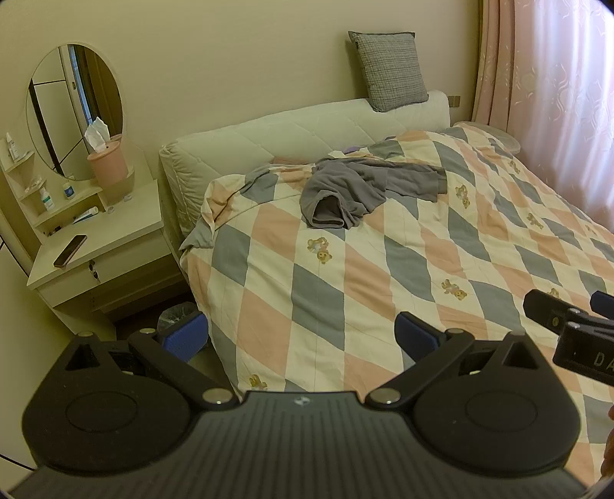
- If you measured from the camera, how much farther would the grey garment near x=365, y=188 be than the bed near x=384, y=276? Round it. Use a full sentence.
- Relative to the camera, the grey garment near x=365, y=188 is deeper than the bed near x=384, y=276 by 6 inches.
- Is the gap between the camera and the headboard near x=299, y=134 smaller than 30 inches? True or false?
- False.
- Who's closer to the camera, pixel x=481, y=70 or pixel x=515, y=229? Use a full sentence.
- Between pixel x=481, y=70 and pixel x=515, y=229, the lens is nearest to pixel x=515, y=229.
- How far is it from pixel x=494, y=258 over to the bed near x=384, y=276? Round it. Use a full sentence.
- The distance from pixel x=494, y=258 to the bed near x=384, y=276 is 15 inches.
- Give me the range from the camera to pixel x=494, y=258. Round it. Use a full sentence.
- From the look of it, pixel x=494, y=258 is 28 inches from the camera.
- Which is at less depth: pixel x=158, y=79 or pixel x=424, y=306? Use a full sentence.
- Checking pixel x=158, y=79 against pixel x=424, y=306, the one with less depth is pixel x=424, y=306.
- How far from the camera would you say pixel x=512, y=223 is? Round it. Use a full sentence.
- Pixel x=512, y=223 has a depth from the camera of 32 inches.
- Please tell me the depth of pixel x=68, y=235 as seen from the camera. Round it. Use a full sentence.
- The range from the camera to pixel x=68, y=235 is 33 inches.
